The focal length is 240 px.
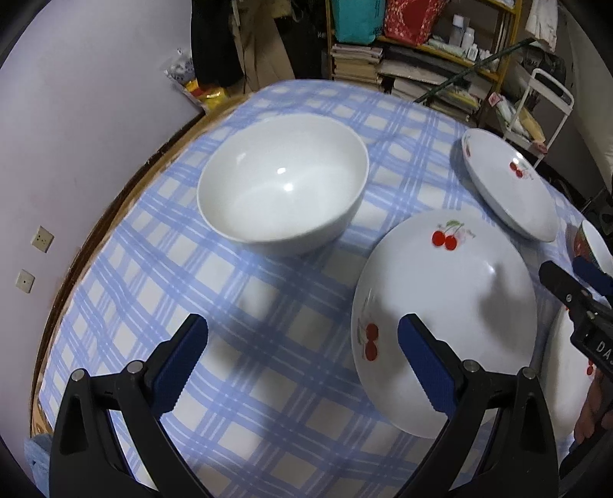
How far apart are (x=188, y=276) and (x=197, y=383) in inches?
3.86

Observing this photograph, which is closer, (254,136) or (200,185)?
(200,185)

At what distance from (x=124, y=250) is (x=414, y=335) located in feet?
0.994

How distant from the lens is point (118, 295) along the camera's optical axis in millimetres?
201

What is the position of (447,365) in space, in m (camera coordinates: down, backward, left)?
(0.041, -0.065, -0.051)

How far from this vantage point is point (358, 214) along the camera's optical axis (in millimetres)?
214

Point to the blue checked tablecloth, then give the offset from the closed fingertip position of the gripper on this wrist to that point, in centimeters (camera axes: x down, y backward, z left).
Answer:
(238, 314), offset (1.8, -5.2, 5.3)

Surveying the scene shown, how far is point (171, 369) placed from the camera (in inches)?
2.66

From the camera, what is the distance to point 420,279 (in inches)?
7.23

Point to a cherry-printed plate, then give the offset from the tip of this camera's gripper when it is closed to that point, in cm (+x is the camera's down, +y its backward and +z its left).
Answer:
(448,314), offset (2.1, -3.7, -12.3)

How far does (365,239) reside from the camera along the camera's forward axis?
204 millimetres

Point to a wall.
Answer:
(77, 115)

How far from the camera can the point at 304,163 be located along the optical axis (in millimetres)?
221

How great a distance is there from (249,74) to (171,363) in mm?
1049

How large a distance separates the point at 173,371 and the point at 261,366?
0.108m

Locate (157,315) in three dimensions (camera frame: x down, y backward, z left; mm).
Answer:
(63, -186, 137)

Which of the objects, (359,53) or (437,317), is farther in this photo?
(359,53)

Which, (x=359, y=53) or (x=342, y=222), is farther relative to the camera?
(x=359, y=53)

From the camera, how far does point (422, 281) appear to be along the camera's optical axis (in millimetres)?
183

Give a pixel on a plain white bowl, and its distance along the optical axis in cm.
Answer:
(284, 184), 23.4 cm

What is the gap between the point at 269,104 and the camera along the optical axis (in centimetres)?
34.1
